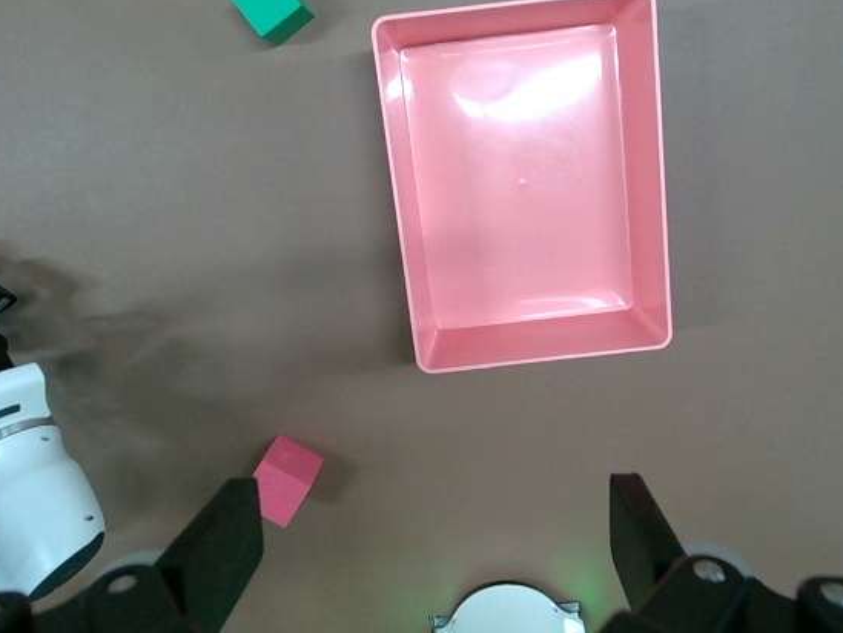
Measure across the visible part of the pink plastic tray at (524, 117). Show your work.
Actual size ≈ 32.5 cm
Edge pixels: (511, 3), (553, 358)
Size in pixels = √((553 - 511)² + (358 - 3)²) = 357 px
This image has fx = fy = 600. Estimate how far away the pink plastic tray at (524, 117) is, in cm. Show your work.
Distance = focal length · actual size / size in pixels = 600 · 32.5 / 357 = 54.6 cm
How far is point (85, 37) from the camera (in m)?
0.592
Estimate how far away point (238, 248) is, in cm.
63.8
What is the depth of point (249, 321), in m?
0.657
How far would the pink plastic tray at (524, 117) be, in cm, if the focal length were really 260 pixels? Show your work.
Distance = focal length · actual size / size in pixels = 260 · 32.5 / 357 = 23.7 cm
